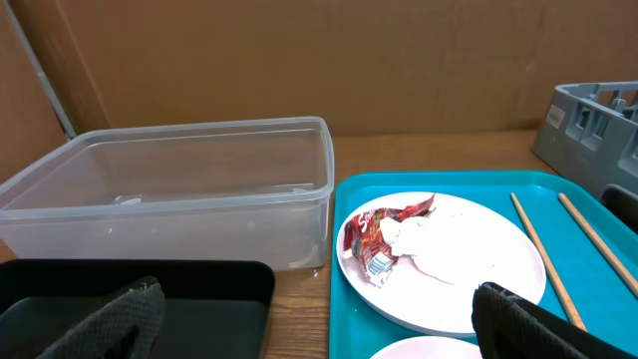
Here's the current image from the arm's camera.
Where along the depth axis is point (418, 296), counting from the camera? From where the picture was taken, point (418, 296) is about 0.28 meters away.
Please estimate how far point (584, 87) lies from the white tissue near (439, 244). Measured in 3D, the distance from point (584, 87) to the white tissue near (439, 244) is 0.37 meters.
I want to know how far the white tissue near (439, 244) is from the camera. In this image, the depth of the white tissue near (439, 244) is roughly 0.34 meters.
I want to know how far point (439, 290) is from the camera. Point (439, 290) has a depth from the camera of 0.29 meters.
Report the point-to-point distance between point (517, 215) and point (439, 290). As the crow flies, point (517, 215) to point (439, 290) is 0.16 meters.
